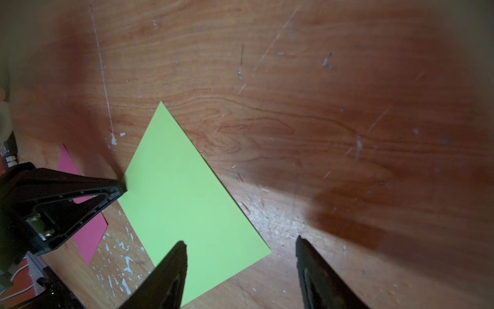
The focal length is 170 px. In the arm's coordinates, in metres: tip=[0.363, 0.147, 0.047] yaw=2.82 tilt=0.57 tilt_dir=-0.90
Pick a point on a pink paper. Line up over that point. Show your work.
Pink paper: at (88, 236)
Spot straight below the gripper: (265, 220)
Offset right in the picture: about -0.307 m
Offset up in the picture: about -0.111 m
Picture right, in the arm's axes = (cos(yaw), sin(yaw)) = (cos(2.82), sin(2.82)) = (-0.949, 0.316)
Picture up, in the arm's axes = (-sin(yaw), cos(yaw)) = (-0.316, -0.949)
Move = offset right * picture right + offset up * picture up = -0.307 * (-0.949, 0.316) + (-0.111) * (-0.316, -0.949) = (0.326, 0.008) m
Goal = tip + move = (0.363, 0.147) + (0.326, 0.008) = (0.689, 0.155) m
Length of the move = sqrt(0.326^2 + 0.008^2) = 0.326 m
Lined up already (within 0.02 m)? 0.326 >= 0.02, so no
